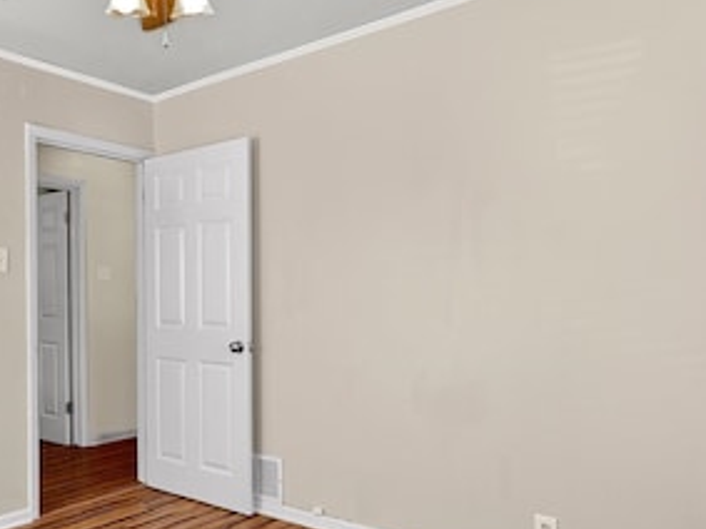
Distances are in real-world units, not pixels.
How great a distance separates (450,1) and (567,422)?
187cm

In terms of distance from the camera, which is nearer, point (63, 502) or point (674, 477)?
point (674, 477)

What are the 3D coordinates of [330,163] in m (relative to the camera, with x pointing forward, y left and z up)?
(3.52, 0.15, 0.51)

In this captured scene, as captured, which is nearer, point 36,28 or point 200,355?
point 36,28

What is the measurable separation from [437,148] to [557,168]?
0.51 metres

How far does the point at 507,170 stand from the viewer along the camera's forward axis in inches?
121

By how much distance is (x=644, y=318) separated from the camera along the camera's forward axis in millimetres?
2823

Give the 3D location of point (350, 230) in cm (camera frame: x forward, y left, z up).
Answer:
(345, 5, 16)

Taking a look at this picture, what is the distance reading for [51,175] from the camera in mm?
4778

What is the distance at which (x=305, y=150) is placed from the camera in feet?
11.8

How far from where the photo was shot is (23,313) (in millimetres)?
3245

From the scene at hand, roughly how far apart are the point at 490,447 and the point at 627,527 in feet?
1.78

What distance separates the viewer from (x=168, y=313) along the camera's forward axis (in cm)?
391

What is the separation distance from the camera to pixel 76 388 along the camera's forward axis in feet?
16.2

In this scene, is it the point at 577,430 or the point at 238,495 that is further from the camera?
the point at 238,495

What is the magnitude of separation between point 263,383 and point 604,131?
199 cm

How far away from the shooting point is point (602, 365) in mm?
2885

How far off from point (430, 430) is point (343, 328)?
64cm

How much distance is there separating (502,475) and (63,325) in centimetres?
351

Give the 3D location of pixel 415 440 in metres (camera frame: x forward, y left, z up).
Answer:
(3.23, -0.25, -0.82)

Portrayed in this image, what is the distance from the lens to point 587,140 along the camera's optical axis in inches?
116
